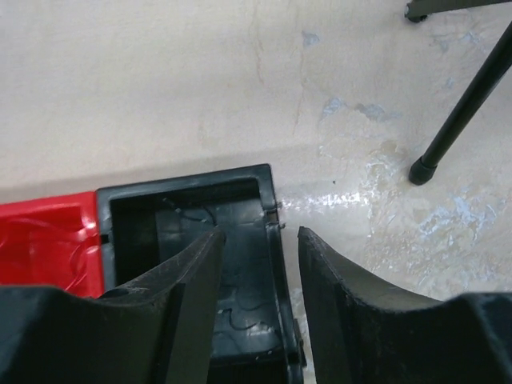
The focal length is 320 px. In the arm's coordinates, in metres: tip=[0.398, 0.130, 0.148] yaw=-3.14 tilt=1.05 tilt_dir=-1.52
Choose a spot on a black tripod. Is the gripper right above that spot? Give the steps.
Black tripod: at (498, 62)
Spot straight below the gripper: (266, 238)
Offset right in the picture ~ 0.130 m
Offset up in the picture ~ 0.095 m
Picture right, in the arm's axes = (cos(yaw), sin(yaw)) = (cos(-3.14), sin(-3.14)) = (-1.000, -0.002)
Picture up, in the arm's axes = (-sin(yaw), cos(yaw)) = (0.002, -1.000)
Move = offset right * picture right + offset up * picture up = 0.130 * (-1.000, -0.002) + 0.095 * (0.002, -1.000) = (-0.130, -0.095) m
Target = tip + move = (0.398, 0.130) + (-0.130, -0.095) = (0.268, 0.035) m
Distance to move = sqrt((-0.130)**2 + (-0.095)**2) = 0.161 m
Lined up (within 0.02 m)? 0.161 >= 0.02, so no
